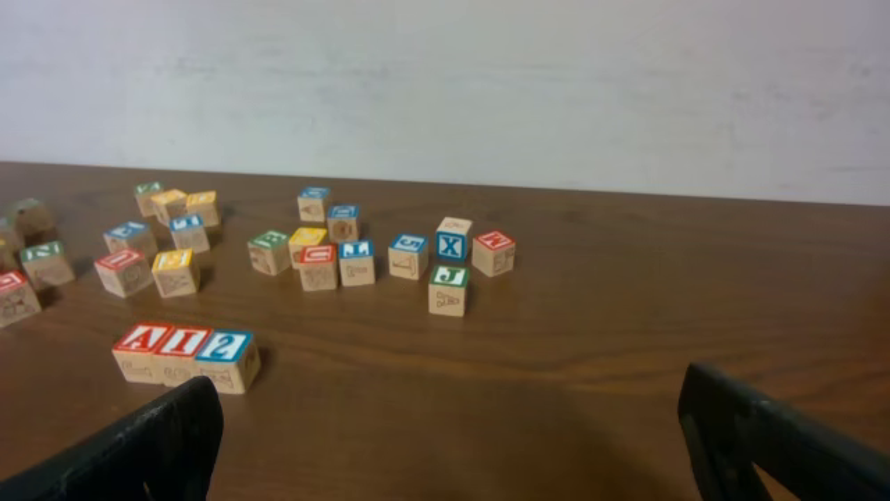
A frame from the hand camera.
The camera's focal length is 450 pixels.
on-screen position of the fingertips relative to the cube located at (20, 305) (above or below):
Below
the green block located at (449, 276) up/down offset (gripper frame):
Down 10.7 cm
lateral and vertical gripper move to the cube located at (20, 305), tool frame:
Left 34.8 cm, down 12.4 cm
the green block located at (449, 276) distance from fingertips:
28.3 cm
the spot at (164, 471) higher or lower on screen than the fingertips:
Lower
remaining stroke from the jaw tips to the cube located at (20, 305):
24.1 cm
